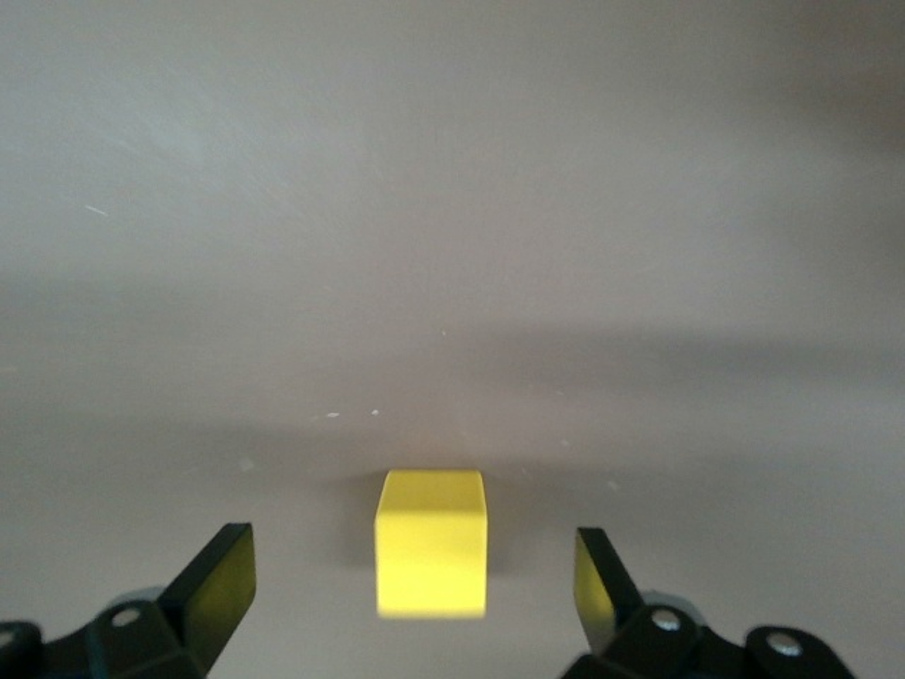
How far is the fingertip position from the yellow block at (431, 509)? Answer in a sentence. Distance from the claw tips to the yellow block at (431, 509) is estimated at 3.3 inches.
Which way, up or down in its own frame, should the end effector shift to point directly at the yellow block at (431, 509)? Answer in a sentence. In gripper coordinates, pointing straight at the yellow block at (431, 509) requires the gripper to move down.
